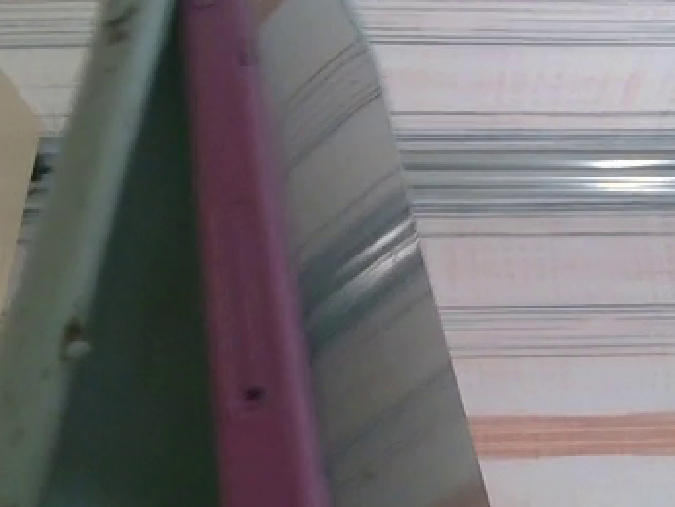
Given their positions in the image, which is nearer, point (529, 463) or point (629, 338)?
point (529, 463)

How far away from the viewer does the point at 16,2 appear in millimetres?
592

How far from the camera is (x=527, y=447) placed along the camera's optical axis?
0.625 metres

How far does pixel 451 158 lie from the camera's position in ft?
2.360

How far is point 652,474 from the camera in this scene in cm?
60.5

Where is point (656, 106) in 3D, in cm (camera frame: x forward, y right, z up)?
(65.0, 28.2, 13.1)

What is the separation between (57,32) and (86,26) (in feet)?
0.081

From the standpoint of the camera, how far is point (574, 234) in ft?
2.320

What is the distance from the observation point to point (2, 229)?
651 millimetres

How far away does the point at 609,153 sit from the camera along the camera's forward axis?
0.704m

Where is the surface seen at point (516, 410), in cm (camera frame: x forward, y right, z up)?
(63.9, 15.4, -13.6)

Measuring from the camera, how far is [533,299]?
0.682m

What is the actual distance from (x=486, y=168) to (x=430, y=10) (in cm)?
19.2

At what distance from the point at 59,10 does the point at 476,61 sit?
0.317 meters

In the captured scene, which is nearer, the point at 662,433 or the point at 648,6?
the point at 648,6

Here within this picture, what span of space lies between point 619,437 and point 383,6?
401 millimetres

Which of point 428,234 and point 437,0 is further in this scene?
point 428,234

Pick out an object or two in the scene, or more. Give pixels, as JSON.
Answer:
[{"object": "purple phone", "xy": [262, 416]}, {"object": "pale grey-green phone case", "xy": [94, 416]}]
